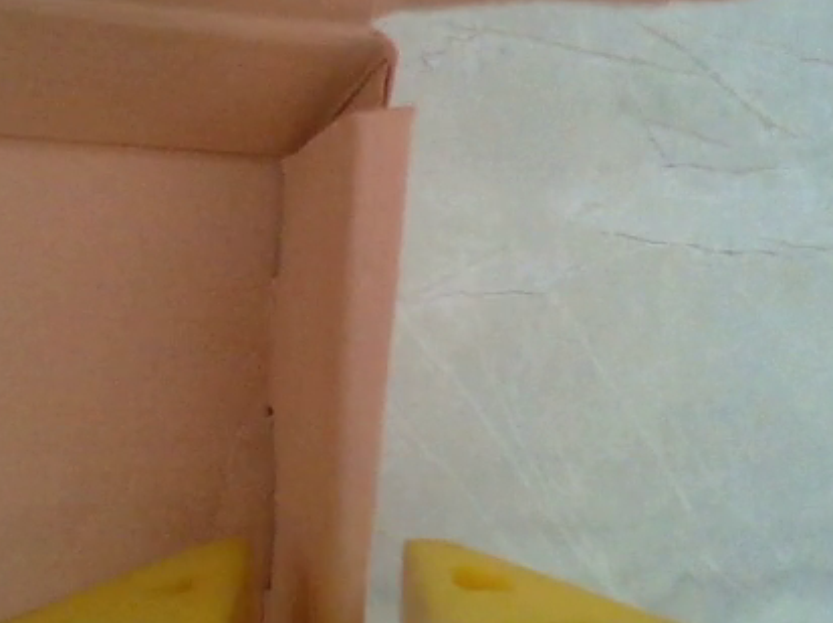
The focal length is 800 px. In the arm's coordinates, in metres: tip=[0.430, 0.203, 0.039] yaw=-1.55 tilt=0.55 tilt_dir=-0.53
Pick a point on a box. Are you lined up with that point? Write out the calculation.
Box: at (29, 335)
Where the gripper would land: (326, 581)
Offset right in the image ~ -0.033 m
Offset up in the image ~ 0.029 m
Image right, in the arm's axes = (cos(yaw), sin(yaw)) = (cos(-1.55), sin(-1.55)) = (0.021, -1.000)
Image up, in the arm's axes = (-sin(yaw), cos(yaw)) = (1.000, 0.021)
Move = offset right * image right + offset up * image up = -0.033 * (0.021, -1.000) + 0.029 * (1.000, 0.021) = (0.028, 0.034) m
Target = tip + move = (0.430, 0.203) + (0.028, 0.034) = (0.458, 0.237) m
Length of the move = sqrt(0.028**2 + 0.034**2) = 0.044 m
Lined up (within 0.02 m)? 0.044 >= 0.02, so no
